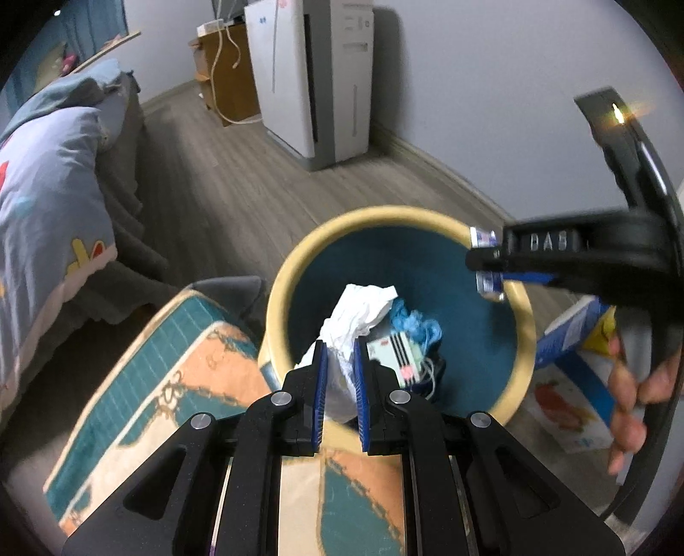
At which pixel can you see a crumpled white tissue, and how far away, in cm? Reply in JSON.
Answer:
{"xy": [363, 307], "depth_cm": 15.5}

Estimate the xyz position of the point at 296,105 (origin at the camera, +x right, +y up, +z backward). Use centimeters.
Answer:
(-12.5, 47.6, -58.6)

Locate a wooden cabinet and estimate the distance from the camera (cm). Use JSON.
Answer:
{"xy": [226, 81], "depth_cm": 80.7}

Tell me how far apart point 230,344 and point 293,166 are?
2.257 ft

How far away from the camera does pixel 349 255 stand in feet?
1.001

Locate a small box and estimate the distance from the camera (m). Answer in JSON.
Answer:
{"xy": [393, 349], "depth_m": 0.329}

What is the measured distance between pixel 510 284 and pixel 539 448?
41.5 centimetres

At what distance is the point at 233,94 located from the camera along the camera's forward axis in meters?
0.879

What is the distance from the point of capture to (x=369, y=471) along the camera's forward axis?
176mm

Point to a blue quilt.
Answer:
(47,178)

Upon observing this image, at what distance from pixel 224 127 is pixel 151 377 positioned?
1.197 metres

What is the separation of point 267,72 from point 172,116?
3.932ft

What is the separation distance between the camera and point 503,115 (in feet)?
1.347

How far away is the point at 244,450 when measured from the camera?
54mm

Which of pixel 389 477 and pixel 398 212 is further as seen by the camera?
pixel 398 212

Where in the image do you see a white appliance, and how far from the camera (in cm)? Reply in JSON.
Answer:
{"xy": [316, 73], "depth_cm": 49.8}

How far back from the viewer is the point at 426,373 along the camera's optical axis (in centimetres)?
35.2

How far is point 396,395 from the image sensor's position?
78 mm

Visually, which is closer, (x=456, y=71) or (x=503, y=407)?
(x=503, y=407)

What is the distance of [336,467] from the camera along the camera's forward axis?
0.585ft

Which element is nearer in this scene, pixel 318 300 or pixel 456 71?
pixel 318 300

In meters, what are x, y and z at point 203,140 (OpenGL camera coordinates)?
(-0.626, 0.640, -0.938)
